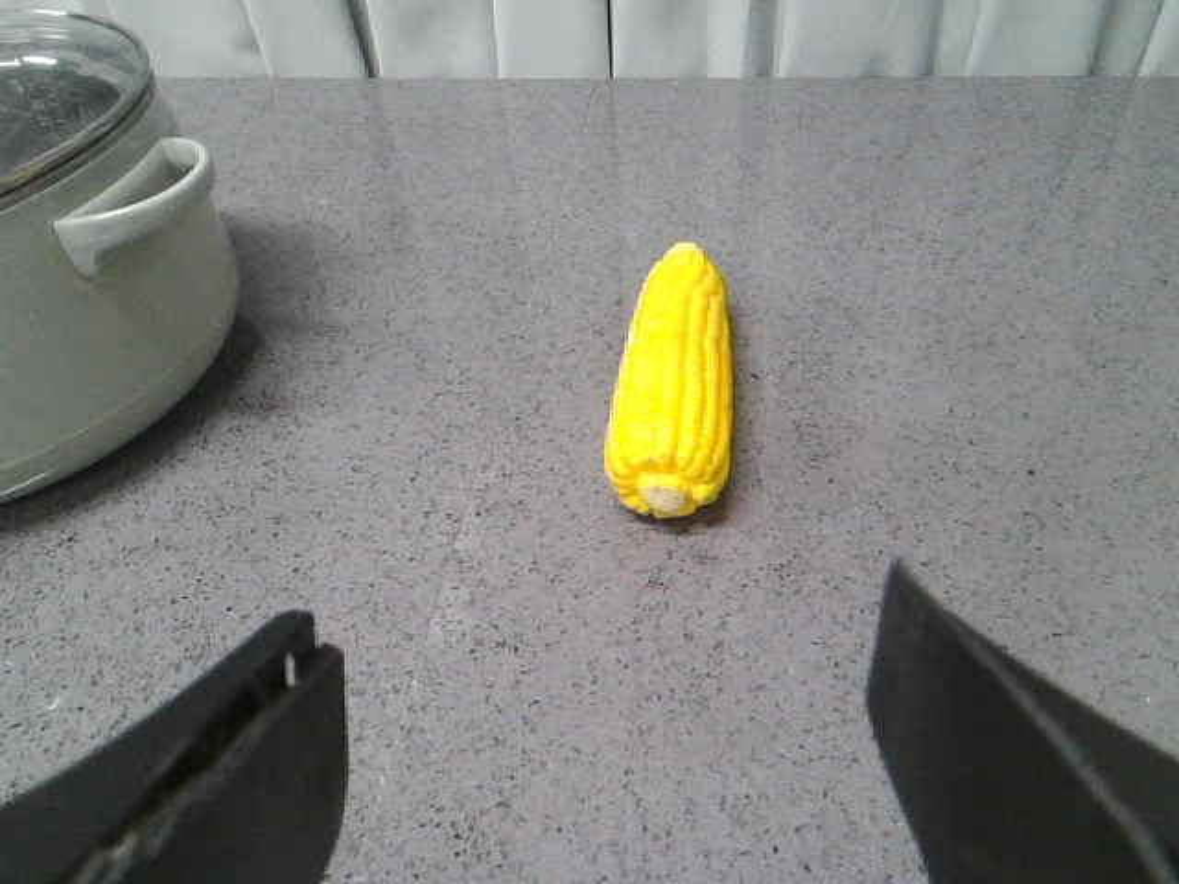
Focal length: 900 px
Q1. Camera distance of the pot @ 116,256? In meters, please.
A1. 0.365 meters

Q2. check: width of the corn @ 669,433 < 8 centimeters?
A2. Yes

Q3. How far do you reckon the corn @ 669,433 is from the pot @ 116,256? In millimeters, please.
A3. 231 millimeters

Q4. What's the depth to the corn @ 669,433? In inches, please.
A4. 13.8 inches

